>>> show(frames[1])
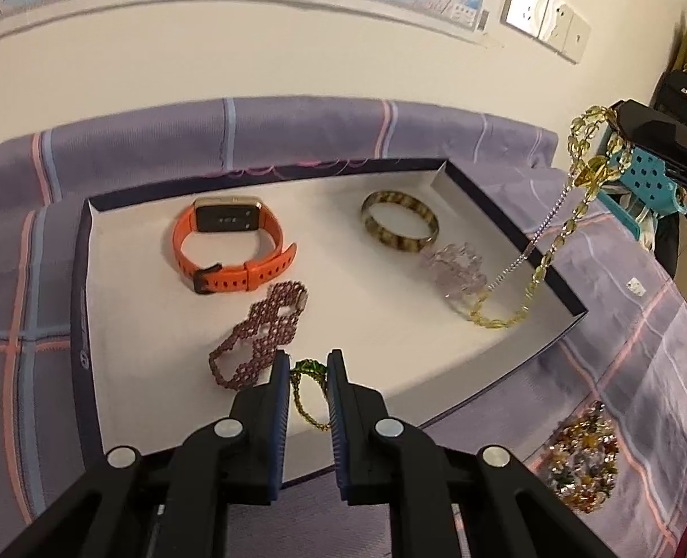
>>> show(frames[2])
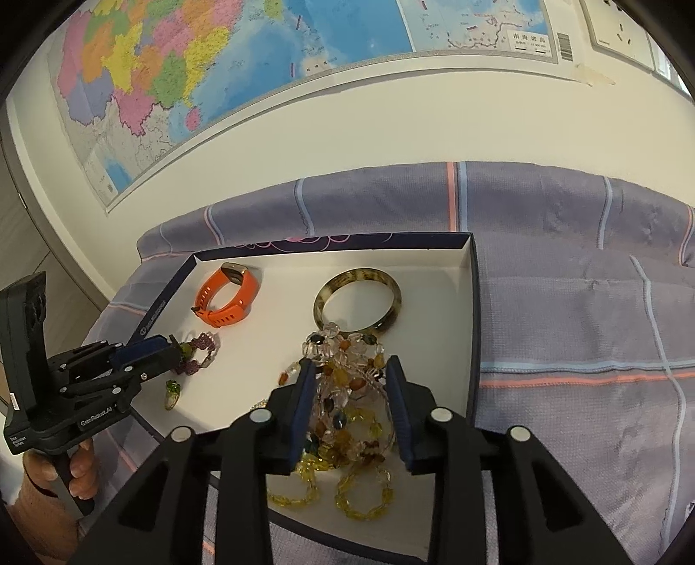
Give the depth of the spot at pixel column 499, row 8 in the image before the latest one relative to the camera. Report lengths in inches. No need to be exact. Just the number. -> 12
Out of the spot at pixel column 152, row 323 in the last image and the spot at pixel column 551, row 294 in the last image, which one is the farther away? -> spot at pixel column 152, row 323 in the last image
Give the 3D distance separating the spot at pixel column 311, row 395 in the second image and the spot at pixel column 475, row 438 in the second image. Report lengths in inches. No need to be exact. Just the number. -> 2
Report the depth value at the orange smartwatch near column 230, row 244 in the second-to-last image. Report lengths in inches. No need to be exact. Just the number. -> 8
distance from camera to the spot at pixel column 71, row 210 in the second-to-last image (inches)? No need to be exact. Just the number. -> 7
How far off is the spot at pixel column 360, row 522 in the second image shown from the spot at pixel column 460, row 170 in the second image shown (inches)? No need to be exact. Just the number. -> 11
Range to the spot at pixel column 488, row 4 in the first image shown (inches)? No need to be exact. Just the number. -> 12
